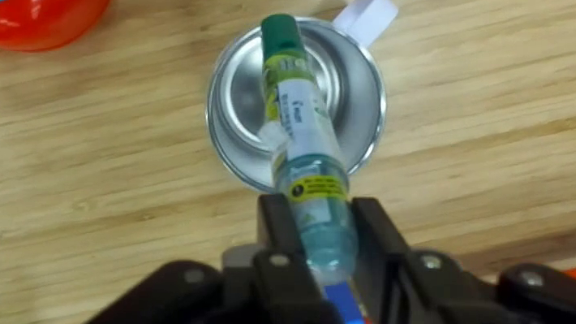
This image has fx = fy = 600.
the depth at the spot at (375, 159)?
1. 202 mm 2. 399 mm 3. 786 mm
2
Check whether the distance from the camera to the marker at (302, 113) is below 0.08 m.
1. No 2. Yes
1
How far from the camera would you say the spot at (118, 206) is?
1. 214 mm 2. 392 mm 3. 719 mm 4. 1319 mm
2
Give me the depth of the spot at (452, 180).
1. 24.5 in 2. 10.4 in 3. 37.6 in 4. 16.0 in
4
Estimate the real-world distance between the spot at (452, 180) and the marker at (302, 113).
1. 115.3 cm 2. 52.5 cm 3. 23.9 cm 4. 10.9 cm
3
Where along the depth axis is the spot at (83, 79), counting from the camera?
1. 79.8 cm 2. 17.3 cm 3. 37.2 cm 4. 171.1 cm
3
